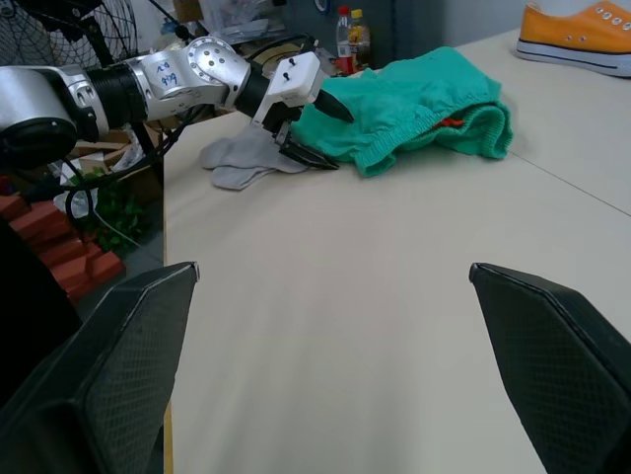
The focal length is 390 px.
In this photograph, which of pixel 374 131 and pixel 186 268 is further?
pixel 374 131

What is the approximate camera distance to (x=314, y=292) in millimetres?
305

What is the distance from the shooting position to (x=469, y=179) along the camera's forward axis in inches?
15.30

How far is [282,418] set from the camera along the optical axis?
0.751ft

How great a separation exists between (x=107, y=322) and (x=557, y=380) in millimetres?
79

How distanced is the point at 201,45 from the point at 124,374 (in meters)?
0.40

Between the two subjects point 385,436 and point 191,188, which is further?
point 191,188

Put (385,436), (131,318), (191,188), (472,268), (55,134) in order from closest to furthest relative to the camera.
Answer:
1. (131,318)
2. (472,268)
3. (385,436)
4. (55,134)
5. (191,188)

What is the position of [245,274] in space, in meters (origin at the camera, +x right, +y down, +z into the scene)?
(-0.061, 0.035, 0.342)

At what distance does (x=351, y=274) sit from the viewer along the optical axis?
0.31m

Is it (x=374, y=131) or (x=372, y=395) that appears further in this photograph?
(x=374, y=131)

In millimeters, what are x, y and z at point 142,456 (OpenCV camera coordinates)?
(-31, 40, 69)

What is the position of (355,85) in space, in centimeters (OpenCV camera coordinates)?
(5.7, -20.9, 54.0)

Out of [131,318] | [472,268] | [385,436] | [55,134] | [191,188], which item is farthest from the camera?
[191,188]

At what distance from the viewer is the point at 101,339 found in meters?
0.06

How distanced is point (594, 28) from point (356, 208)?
461 mm

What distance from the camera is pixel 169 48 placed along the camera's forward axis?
38.6 cm

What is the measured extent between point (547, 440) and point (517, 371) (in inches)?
0.54

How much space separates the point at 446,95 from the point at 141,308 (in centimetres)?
42.1

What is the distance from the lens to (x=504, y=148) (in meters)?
0.40

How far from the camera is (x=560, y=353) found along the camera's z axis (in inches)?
2.65

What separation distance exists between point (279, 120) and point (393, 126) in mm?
123

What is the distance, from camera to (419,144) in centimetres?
40.6
